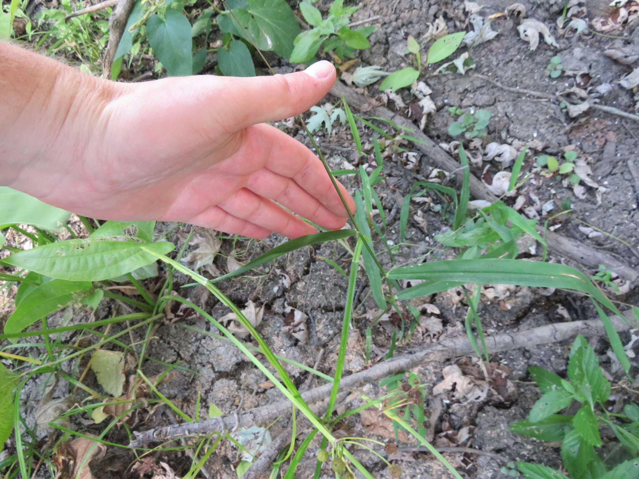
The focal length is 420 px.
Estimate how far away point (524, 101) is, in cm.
35.5
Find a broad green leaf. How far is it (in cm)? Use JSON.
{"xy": [290, 248], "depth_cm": 28.3}
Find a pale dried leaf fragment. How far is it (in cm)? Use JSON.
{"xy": [109, 370], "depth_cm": 33.3}
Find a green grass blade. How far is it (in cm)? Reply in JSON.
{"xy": [345, 329], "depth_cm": 25.2}
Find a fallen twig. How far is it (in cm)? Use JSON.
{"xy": [382, 372], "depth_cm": 28.7}
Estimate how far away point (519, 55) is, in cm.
35.8
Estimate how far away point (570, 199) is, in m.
0.331
